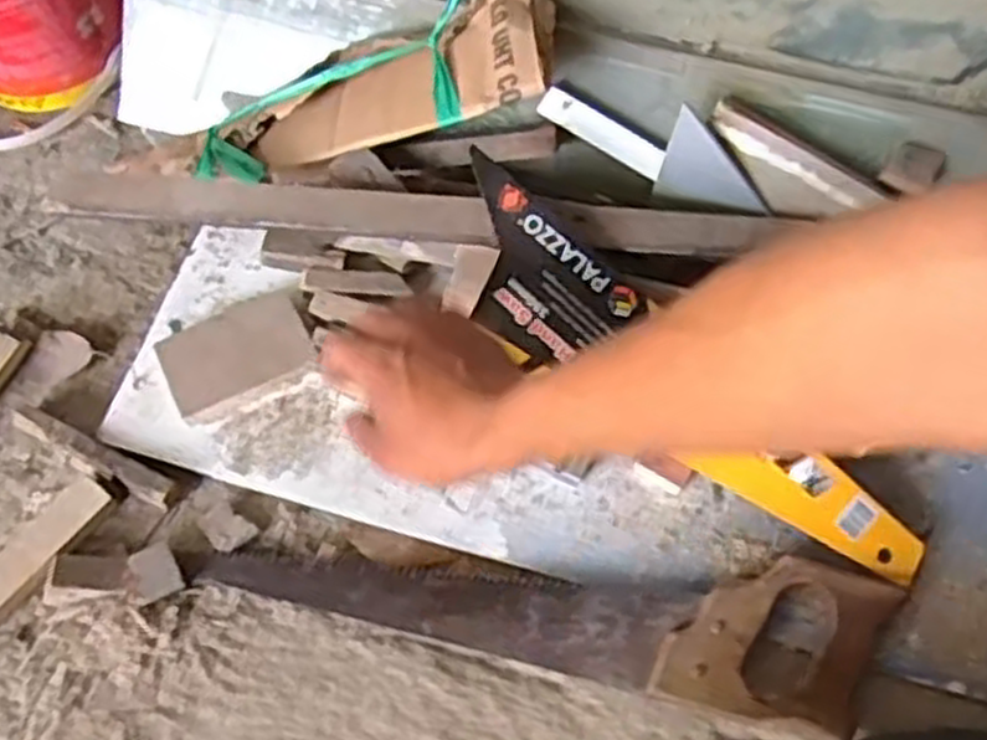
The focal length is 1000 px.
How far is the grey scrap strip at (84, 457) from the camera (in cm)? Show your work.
Endpoints: (11, 413), (174, 500)
True size ≈ 12.1 cm
Size in pixels = √((174 − 11)² + (500 − 413)²) = 185 px
Distance from the camera = focal length × true size ÷ size in pixels = 1000 × 12.1 ÷ 185 = 65.4 cm
